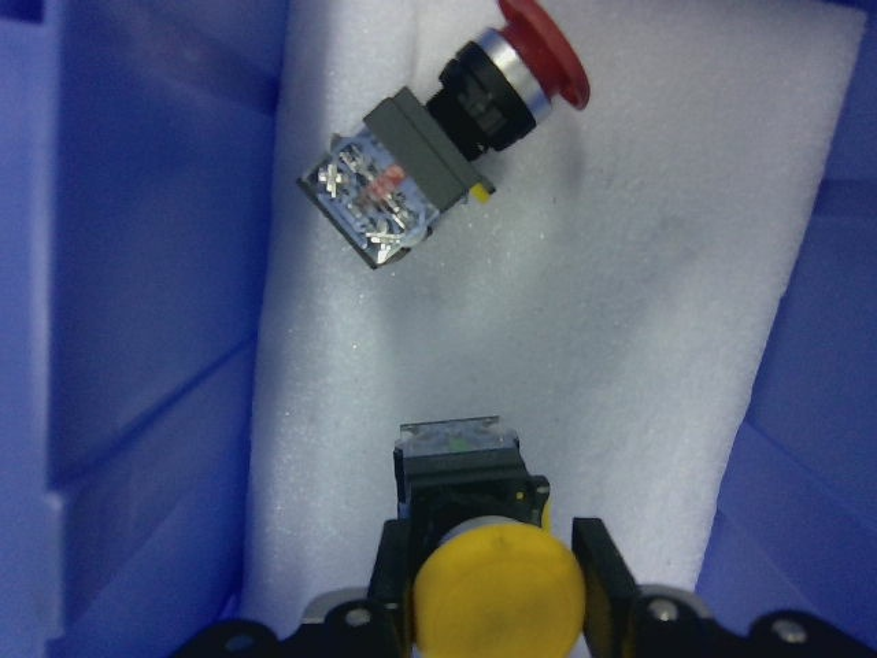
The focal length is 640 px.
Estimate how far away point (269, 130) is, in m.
0.189
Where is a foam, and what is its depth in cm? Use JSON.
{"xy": [592, 307], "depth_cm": 20.9}
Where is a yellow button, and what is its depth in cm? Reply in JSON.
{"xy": [500, 590], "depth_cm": 12.7}
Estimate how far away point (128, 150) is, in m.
0.116
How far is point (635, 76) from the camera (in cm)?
19.4
